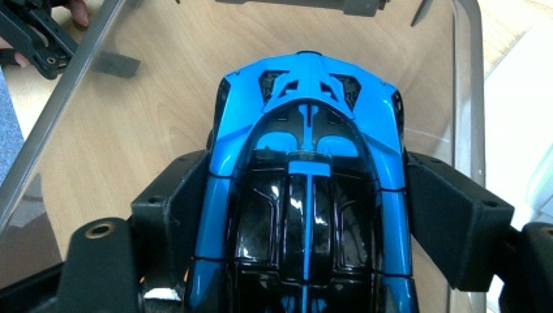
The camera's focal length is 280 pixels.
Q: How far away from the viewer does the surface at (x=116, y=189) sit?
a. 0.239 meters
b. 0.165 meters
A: a. 0.239 meters
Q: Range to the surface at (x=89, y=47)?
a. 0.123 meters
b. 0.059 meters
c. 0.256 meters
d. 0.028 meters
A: a. 0.123 meters
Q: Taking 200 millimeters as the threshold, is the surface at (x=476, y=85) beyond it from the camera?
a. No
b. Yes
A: a. No
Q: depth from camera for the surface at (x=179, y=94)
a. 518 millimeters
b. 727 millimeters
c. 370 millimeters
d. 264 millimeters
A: d. 264 millimeters
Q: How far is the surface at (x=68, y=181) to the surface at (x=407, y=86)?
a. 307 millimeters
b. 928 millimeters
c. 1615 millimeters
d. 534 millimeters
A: a. 307 millimeters
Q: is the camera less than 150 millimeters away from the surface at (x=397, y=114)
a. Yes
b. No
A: a. Yes
